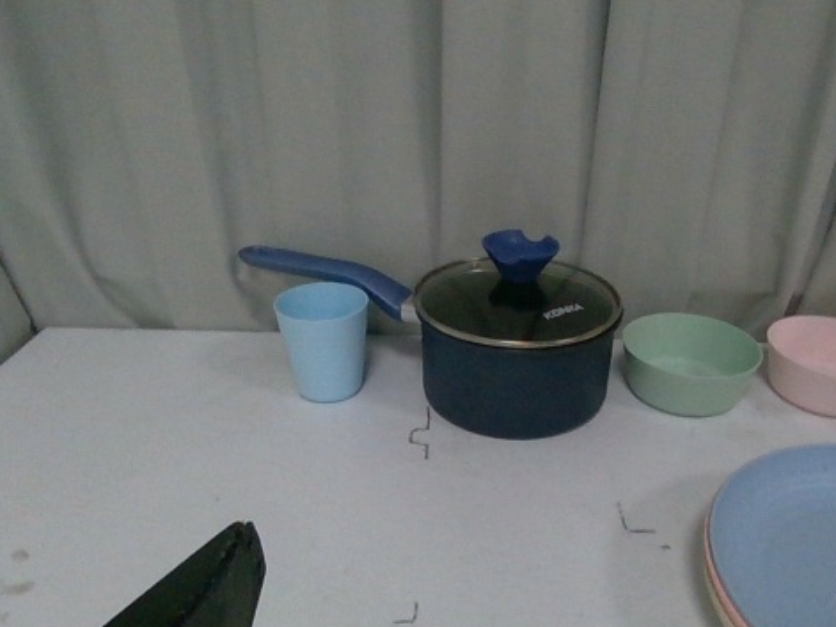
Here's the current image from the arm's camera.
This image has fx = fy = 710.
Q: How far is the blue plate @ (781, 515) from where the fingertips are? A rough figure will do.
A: 0.42 meters
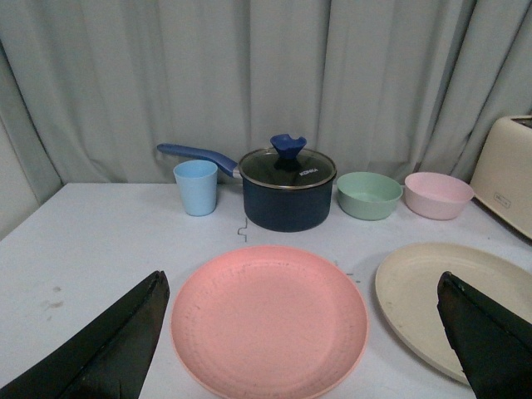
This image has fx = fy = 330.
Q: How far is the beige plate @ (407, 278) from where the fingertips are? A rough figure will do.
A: 0.41 meters
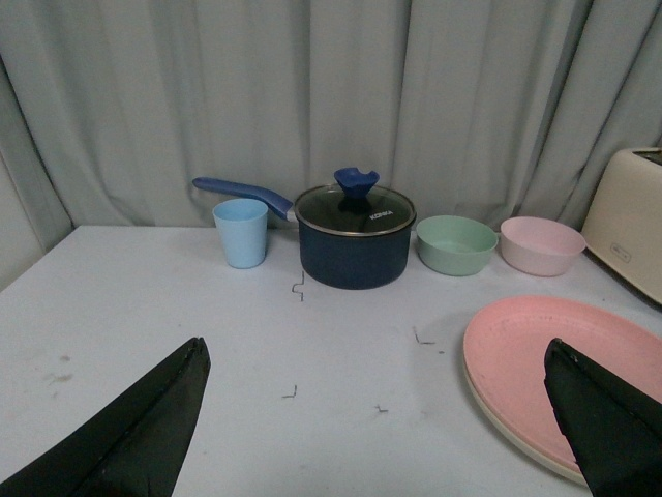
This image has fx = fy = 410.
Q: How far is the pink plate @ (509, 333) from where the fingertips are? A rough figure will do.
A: 0.42 meters
